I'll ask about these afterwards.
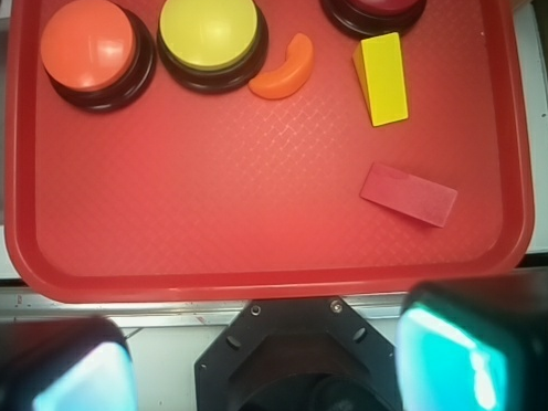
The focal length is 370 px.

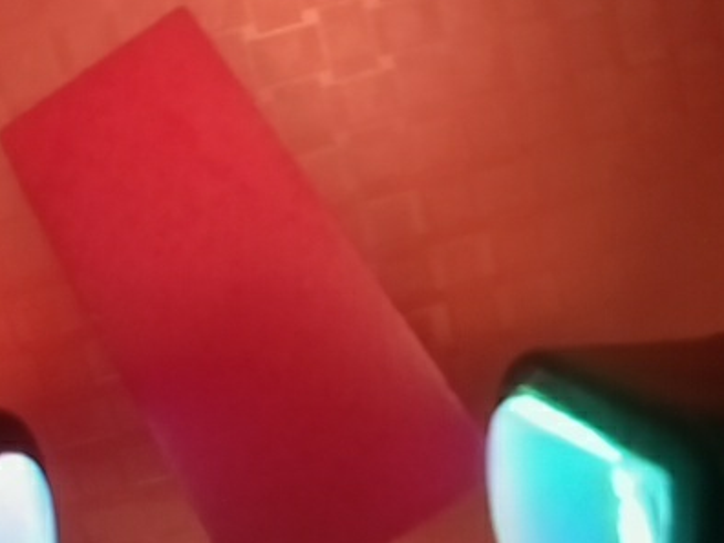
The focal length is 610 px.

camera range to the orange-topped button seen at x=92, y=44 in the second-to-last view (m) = 0.28
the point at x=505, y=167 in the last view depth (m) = 0.09
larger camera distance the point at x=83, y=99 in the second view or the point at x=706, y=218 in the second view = point at x=706, y=218 in the second view
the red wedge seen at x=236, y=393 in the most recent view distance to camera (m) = 0.07
